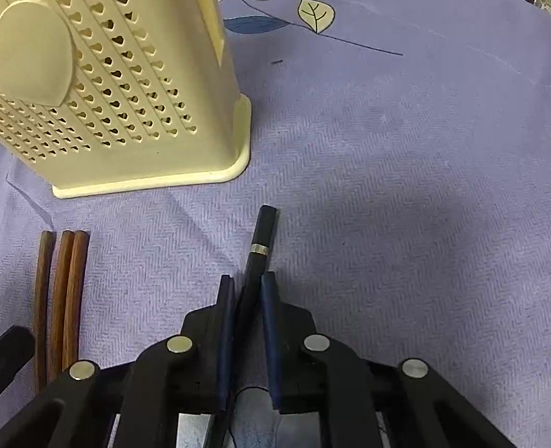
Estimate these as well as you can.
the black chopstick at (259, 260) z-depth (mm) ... 133
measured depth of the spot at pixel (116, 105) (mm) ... 109
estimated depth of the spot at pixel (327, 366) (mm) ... 74
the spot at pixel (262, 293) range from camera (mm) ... 111
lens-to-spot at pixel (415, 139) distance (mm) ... 148
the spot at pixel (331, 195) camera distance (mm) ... 143
